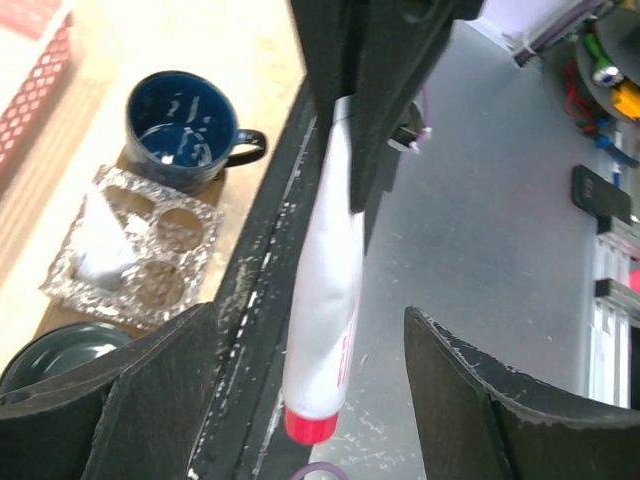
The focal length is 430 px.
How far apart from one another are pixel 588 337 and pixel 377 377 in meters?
0.372

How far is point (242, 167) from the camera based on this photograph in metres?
0.488

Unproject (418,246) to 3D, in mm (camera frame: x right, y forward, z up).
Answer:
(125, 546, -8)

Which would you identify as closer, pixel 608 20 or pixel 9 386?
pixel 9 386

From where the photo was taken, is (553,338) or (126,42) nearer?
(126,42)

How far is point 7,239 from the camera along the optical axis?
37.9 centimetres

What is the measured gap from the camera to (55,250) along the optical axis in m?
0.392

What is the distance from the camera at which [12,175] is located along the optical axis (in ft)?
1.290

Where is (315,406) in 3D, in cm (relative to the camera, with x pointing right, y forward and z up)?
(-0.2, 19.0, -7.4)

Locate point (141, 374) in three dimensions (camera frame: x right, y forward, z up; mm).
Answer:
(-37, 90, -28)

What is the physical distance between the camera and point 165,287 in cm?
32.1

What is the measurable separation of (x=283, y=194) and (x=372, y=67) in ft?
1.258

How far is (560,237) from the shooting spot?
66.1 centimetres

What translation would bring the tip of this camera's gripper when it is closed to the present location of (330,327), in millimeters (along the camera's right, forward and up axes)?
(8, 21, -9)

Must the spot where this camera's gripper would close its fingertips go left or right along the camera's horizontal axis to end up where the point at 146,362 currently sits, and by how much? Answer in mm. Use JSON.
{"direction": "left", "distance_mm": 34}

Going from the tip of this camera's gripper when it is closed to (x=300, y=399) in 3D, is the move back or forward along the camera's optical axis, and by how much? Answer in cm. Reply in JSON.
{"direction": "forward", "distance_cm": 4.2}

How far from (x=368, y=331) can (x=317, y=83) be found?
1.288ft

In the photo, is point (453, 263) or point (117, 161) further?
point (453, 263)

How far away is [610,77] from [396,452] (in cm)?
65.0

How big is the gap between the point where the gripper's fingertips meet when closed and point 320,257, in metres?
0.021

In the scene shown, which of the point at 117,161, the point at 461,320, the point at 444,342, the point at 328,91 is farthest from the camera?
the point at 461,320

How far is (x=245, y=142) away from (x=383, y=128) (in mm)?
261

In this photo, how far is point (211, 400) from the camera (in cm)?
41.7

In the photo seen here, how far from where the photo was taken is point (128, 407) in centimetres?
8.4

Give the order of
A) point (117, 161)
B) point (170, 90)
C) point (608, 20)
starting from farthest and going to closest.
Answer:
point (608, 20) > point (117, 161) > point (170, 90)

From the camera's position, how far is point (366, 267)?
0.508 metres

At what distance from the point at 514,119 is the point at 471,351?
69.2 centimetres
